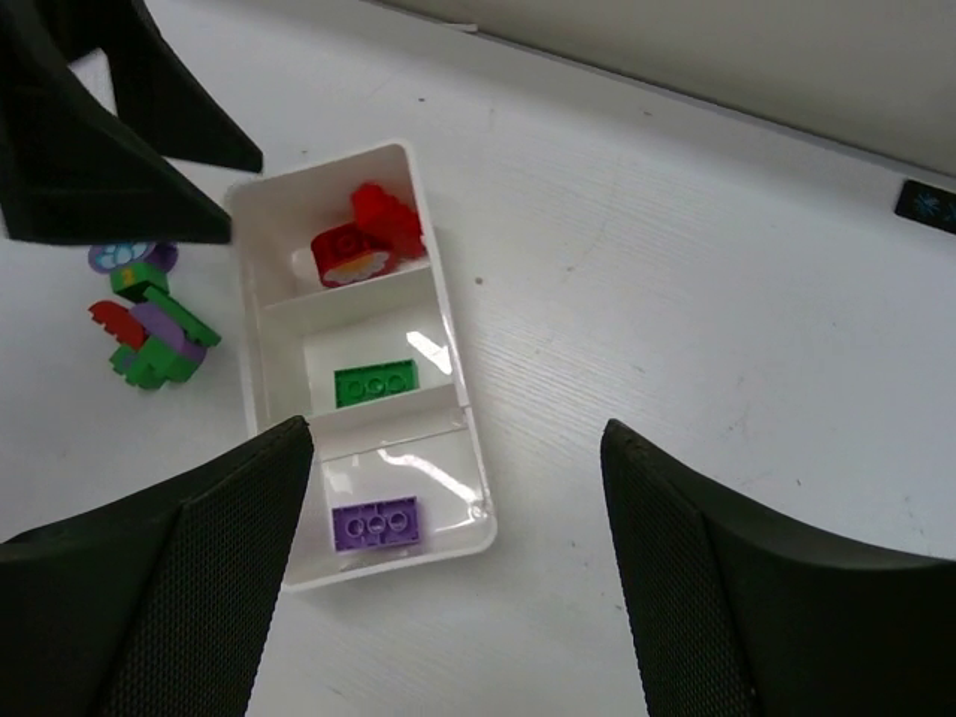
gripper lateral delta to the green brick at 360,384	0.087 m to the left
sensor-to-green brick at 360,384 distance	0.456 m
